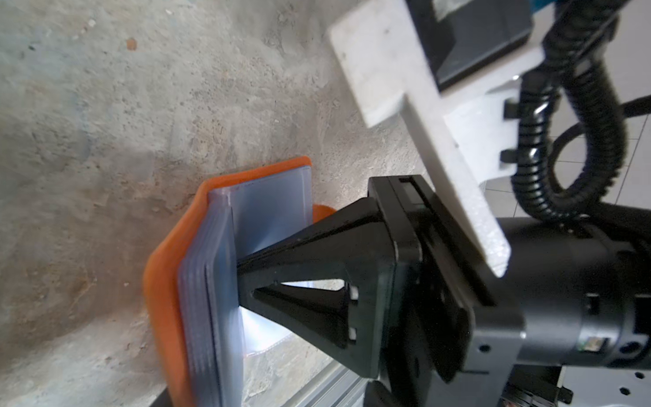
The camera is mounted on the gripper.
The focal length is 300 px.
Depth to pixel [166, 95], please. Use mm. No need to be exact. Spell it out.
one hundred nine millimetres
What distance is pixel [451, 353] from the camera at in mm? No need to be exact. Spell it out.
ninety-eight millimetres
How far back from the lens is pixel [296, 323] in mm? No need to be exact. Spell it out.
one hundred thirty-eight millimetres
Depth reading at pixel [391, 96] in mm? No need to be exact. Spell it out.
ninety-one millimetres
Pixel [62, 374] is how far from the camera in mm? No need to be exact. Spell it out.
eighty-nine millimetres
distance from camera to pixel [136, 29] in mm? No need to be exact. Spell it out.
ninety-eight millimetres
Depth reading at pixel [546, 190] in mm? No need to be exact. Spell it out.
one hundred twenty-one millimetres
